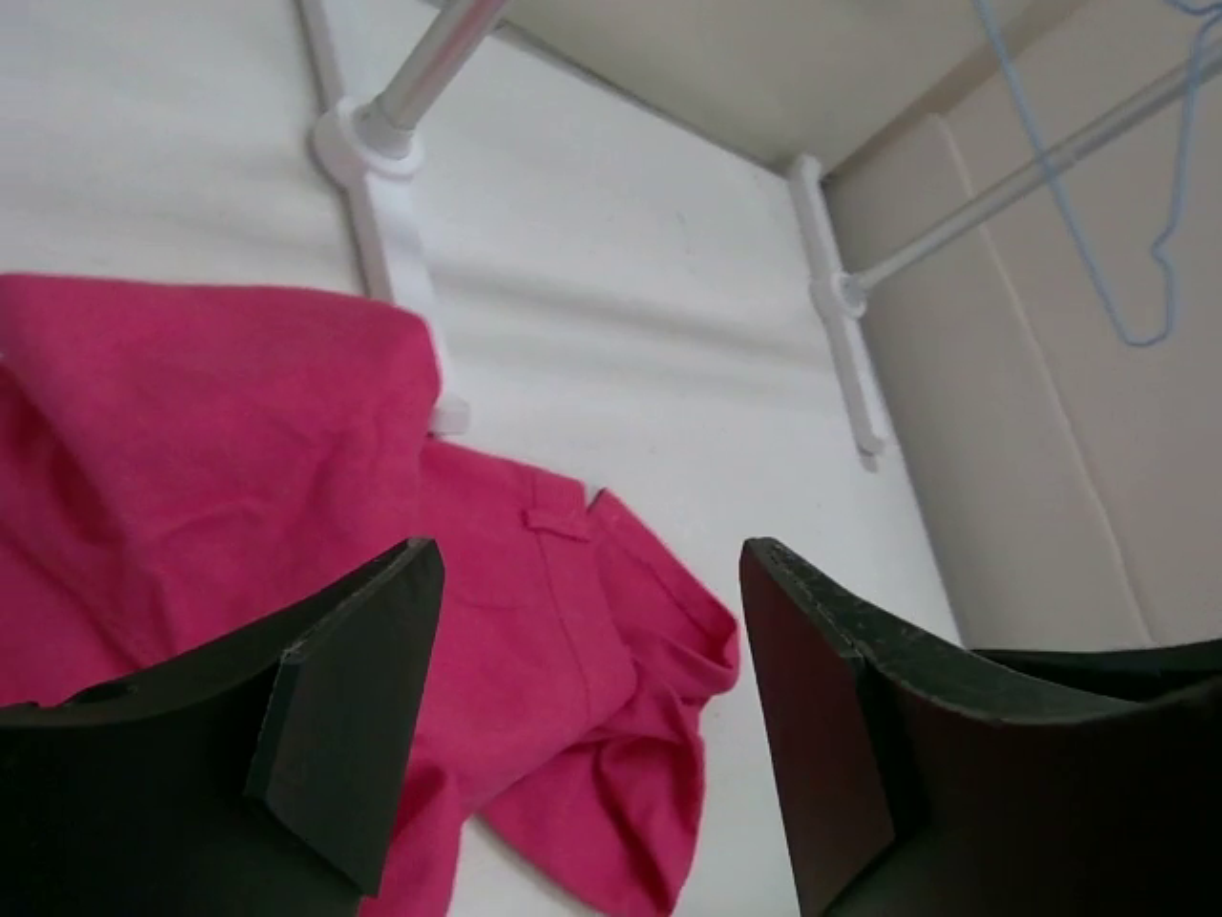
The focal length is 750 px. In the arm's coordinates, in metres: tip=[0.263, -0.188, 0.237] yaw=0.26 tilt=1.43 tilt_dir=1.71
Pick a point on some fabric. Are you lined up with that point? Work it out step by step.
Fabric: pixel (214, 447)
Spot straight below the gripper: (251, 718)
Error right in the image ≈ -0.053 m
Error up in the image ≈ 0.065 m
Image right, in the arm's axes = (cos(yaw), sin(yaw)) = (cos(0.26), sin(0.26)) = (0.966, 0.257)
Image up, in the arm's axes = (-sin(yaw), cos(yaw)) = (-0.257, 0.966)
Move = error right × image right + error up × image up = -0.053 × (0.966, 0.257) + 0.065 × (-0.257, 0.966) = (-0.068, 0.049) m
New position = tip + move = (0.263, -0.188) + (-0.068, 0.049) = (0.195, -0.139) m
Length of the move = √((-0.068)² + 0.049²) = 0.084 m
Lined up (within 0.02 m)? 0.084 ≥ 0.02, so no
